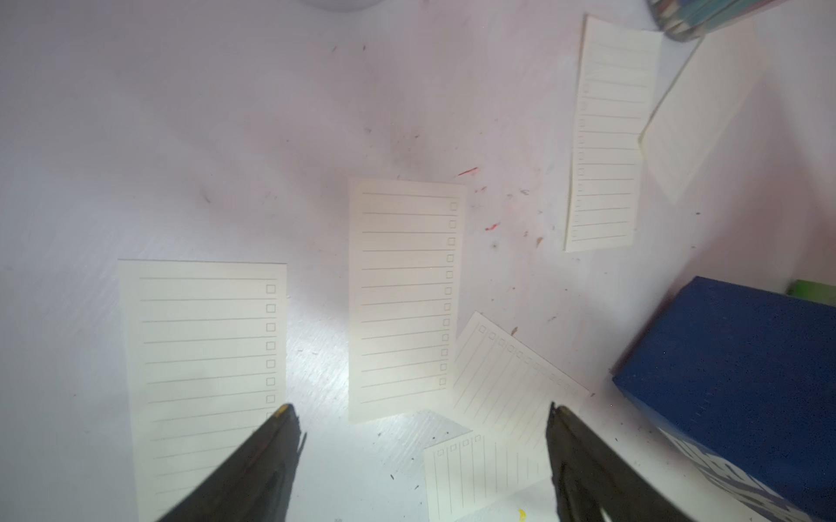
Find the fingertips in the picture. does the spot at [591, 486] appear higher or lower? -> lower
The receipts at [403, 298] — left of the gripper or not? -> yes
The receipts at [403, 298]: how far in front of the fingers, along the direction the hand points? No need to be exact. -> 9 centimetres
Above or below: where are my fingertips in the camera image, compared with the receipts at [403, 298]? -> below
